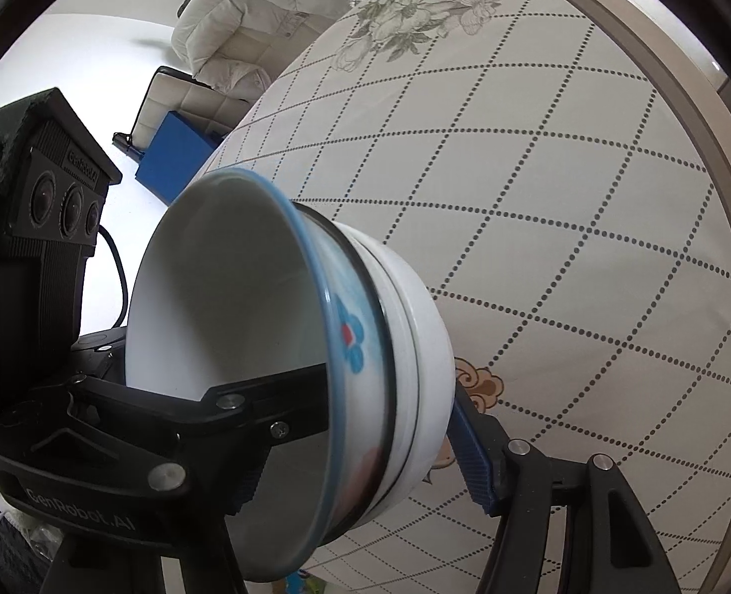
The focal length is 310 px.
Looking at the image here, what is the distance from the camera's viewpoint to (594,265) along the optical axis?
13.6cm

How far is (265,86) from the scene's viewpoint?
73.9cm

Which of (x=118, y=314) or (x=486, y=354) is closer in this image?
(x=486, y=354)

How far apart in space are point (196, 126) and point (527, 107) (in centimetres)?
111.6

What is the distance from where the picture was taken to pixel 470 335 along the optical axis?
0.19m

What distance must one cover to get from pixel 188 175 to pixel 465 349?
42.62 inches

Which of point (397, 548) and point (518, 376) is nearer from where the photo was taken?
point (518, 376)

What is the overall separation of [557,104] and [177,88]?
1.09 meters

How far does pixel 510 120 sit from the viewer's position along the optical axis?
0.16 meters

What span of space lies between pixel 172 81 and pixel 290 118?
831 mm

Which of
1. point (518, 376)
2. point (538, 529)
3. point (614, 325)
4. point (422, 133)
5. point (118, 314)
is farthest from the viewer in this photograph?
point (118, 314)

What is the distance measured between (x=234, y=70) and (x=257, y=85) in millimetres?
92

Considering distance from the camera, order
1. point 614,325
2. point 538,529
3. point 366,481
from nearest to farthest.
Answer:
point 538,529
point 366,481
point 614,325

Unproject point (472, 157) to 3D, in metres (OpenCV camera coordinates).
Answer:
(0.070, -0.092, 0.178)

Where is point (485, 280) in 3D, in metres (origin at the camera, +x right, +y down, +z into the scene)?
(0.074, -0.011, 0.179)

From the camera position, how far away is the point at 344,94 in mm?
245

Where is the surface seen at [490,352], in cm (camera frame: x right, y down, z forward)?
(7.8, 3.4, 17.8)

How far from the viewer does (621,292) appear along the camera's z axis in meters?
0.13

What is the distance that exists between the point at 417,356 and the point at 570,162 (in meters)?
0.15

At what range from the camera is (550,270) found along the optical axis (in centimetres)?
15.3

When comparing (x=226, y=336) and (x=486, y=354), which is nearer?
(x=226, y=336)

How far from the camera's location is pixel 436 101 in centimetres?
19.0

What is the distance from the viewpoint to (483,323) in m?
0.18
